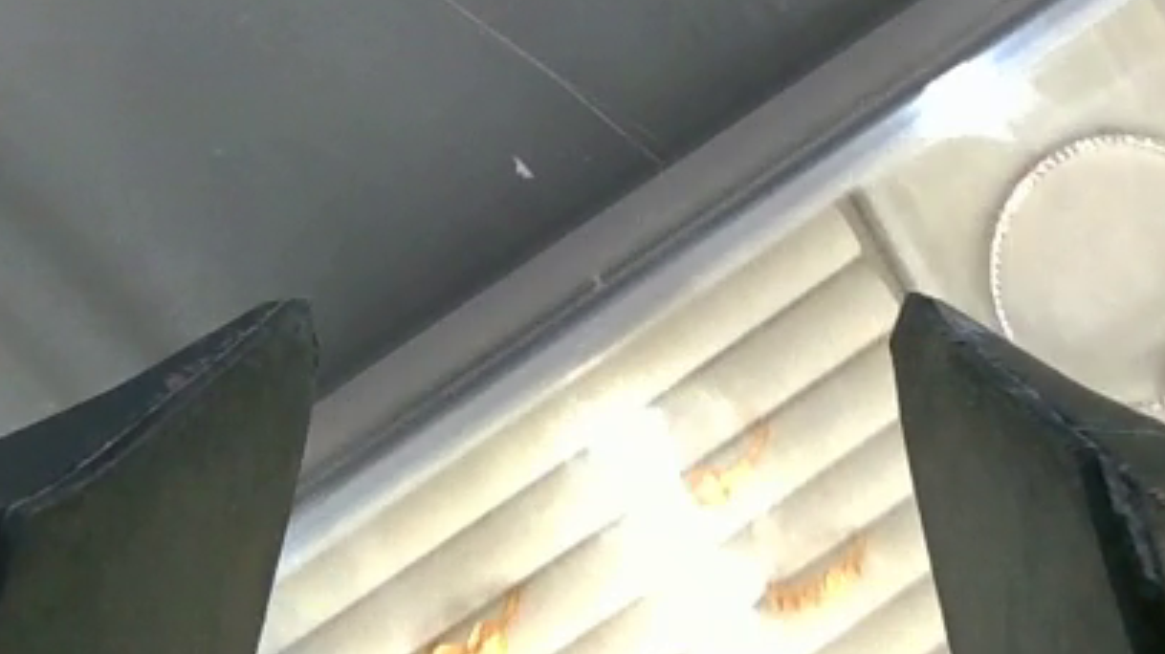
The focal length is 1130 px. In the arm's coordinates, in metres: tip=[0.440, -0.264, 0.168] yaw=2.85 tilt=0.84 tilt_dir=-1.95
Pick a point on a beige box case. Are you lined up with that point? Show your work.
Beige box case: pixel (606, 615)
Where the gripper would land if lowered vertically: (573, 282)
Error right in the image ≈ 0.007 m
Error up in the image ≈ -0.065 m
Image right, in the arm's axes = (cos(yaw), sin(yaw)) = (cos(2.85), sin(2.85)) = (-0.958, 0.287)
Image up, in the arm's axes = (-sin(yaw), cos(yaw)) = (-0.287, -0.958)
Move = error right * image right + error up * image up = 0.007 * (-0.958, 0.287) + (-0.065) * (-0.287, -0.958) = (0.012, 0.064) m
Target = tip + move = (0.440, -0.264) + (0.012, 0.064) = (0.452, -0.200) m
Length of the move = sqrt(0.012^2 + 0.064^2) = 0.065 m
Lined up (within 0.02 m)? 0.065 >= 0.02, so no
